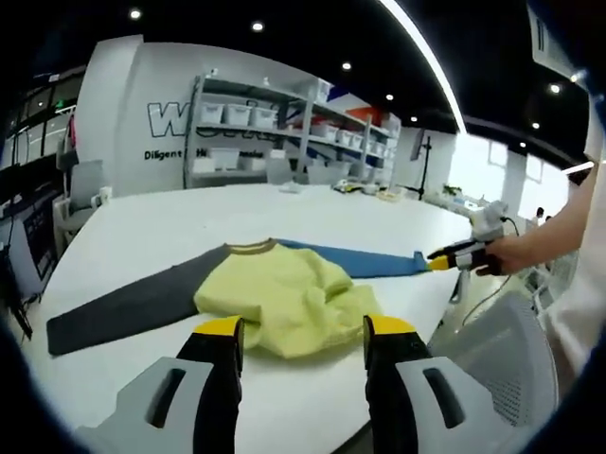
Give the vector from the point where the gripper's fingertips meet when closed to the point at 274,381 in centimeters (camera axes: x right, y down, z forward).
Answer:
(-3.5, 12.7, 5.3)

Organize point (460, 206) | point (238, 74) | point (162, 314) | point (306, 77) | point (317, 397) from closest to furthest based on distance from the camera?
point (317, 397) → point (162, 314) → point (238, 74) → point (460, 206) → point (306, 77)

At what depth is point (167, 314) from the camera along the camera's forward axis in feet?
0.741

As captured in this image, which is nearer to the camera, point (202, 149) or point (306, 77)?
point (202, 149)

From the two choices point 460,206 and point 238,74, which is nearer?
point 238,74

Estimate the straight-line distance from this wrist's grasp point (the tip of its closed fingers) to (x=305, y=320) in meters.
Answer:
0.173

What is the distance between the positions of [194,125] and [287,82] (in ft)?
6.479

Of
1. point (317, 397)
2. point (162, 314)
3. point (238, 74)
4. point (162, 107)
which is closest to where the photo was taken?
point (317, 397)

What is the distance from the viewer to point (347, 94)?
3760mm

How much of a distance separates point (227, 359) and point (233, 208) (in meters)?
0.738

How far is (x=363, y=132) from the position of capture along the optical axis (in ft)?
13.350

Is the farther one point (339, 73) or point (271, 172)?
point (339, 73)

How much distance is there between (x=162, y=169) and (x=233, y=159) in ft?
3.269

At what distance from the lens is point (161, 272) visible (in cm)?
31.0

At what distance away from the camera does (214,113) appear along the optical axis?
1804mm

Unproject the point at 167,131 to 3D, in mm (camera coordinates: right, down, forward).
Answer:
(-1797, -1215, 1910)

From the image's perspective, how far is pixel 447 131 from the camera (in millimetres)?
4158

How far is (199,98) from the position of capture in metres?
1.559

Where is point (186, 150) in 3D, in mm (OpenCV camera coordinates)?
(-1605, -1004, 2187)

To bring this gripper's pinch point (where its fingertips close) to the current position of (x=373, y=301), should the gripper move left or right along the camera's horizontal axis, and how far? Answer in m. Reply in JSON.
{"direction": "right", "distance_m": 0.123}

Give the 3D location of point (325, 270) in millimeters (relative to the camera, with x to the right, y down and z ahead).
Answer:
(34, 82, 364)

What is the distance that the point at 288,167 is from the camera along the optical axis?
2565 mm

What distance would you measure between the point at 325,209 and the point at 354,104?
4.308 m

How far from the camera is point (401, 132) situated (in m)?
5.119

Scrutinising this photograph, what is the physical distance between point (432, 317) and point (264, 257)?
36.9 cm

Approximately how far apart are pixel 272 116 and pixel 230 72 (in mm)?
1091

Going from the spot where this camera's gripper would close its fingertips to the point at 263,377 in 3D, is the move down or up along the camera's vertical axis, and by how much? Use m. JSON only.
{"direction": "down", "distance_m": 0.124}
